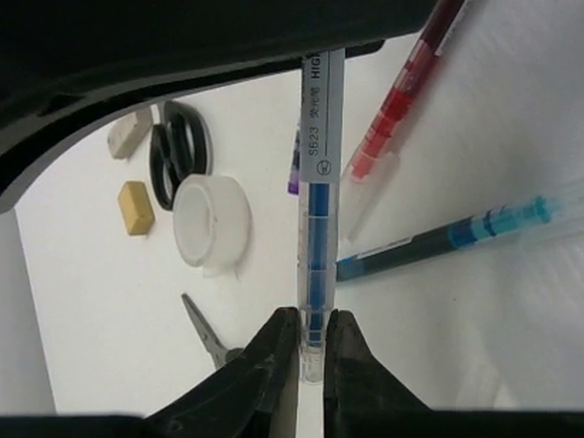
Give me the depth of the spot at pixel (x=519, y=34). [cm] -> 17.1cm
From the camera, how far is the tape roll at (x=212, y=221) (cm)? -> 28.7cm
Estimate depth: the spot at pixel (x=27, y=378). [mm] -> 675mm
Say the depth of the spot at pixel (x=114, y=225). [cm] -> 44.7cm
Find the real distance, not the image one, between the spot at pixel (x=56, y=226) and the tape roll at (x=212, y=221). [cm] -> 35.1cm
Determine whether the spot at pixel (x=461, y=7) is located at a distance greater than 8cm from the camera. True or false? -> True
